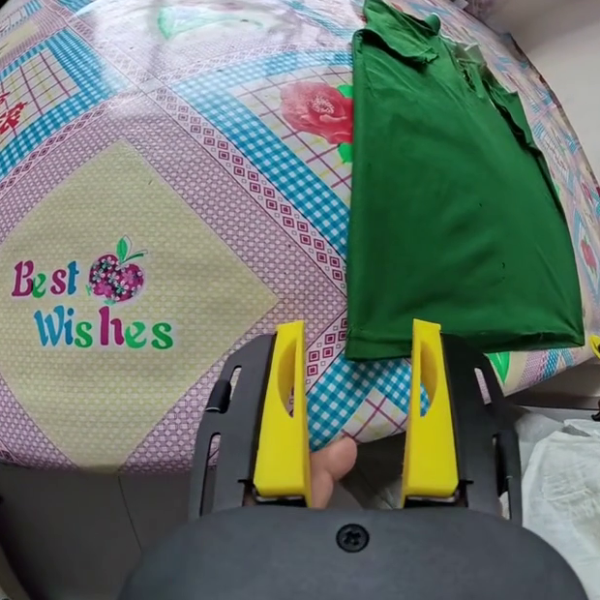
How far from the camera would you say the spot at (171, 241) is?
197 millimeters.
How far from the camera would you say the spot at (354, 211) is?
247 millimeters.
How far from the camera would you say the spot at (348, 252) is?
240 millimeters.
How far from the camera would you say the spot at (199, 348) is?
192 millimeters.
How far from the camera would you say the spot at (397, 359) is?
241 millimeters.
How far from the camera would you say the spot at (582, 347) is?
404 millimeters.
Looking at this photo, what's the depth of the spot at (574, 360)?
383 millimeters.
